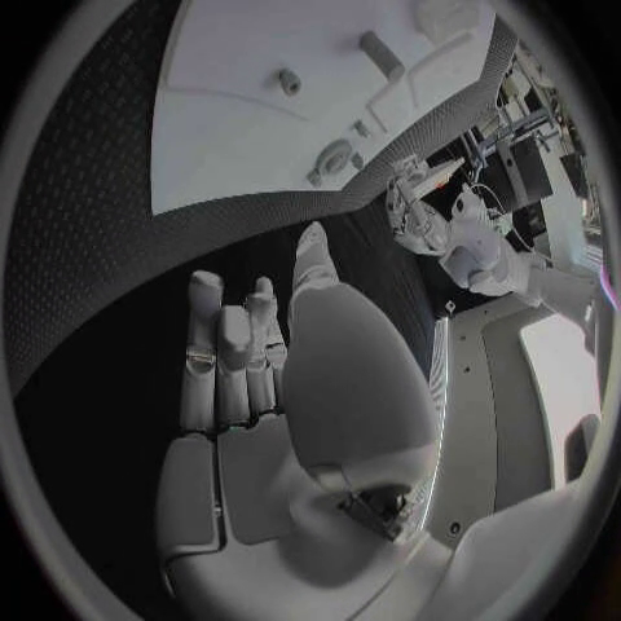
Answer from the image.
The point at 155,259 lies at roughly 18 cm from the camera.
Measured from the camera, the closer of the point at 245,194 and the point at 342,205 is the point at 245,194.
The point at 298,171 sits 23 cm from the camera.
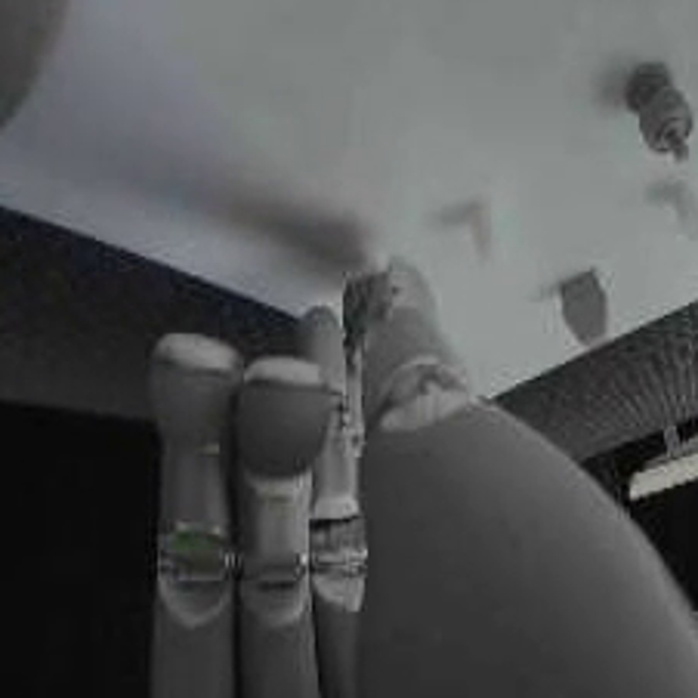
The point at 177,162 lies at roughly 10 cm from the camera.
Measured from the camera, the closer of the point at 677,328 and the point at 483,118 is the point at 483,118.
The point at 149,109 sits 9 cm from the camera.
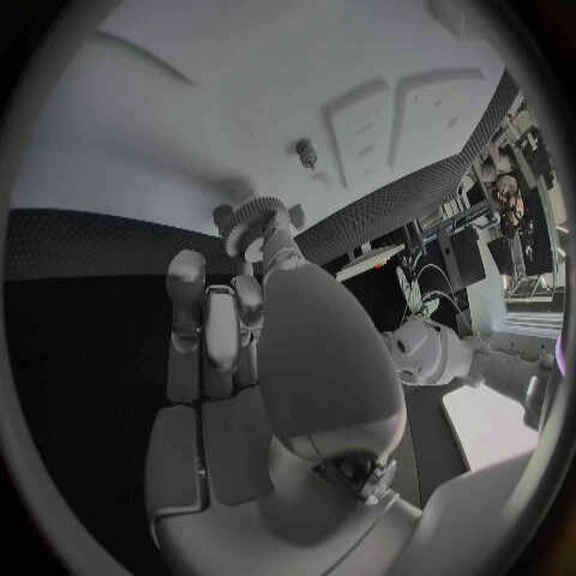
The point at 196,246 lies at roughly 20 cm from the camera.
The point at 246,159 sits 11 cm from the camera.
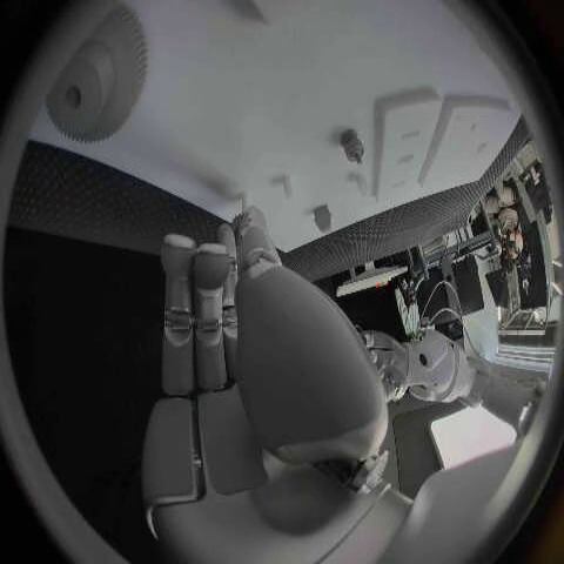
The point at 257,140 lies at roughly 9 cm from the camera.
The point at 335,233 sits 27 cm from the camera.
